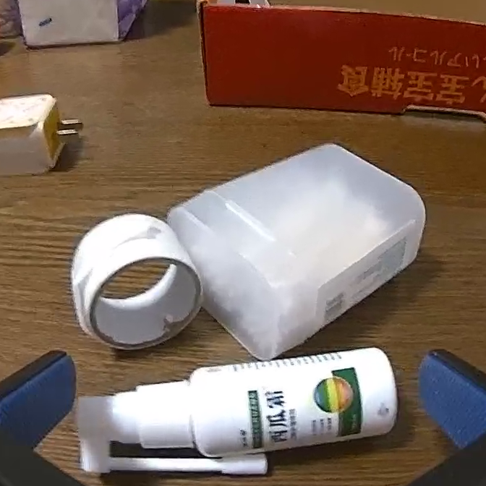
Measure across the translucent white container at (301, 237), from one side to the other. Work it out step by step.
Physical size ≈ 6.5 cm
Edge pixels: (266, 167), (344, 311)
Size in the image = √((344 - 266)² + (311 - 167)²) = 164 px
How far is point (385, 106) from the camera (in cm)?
34.3
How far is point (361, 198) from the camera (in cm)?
20.6
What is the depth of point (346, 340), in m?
0.200
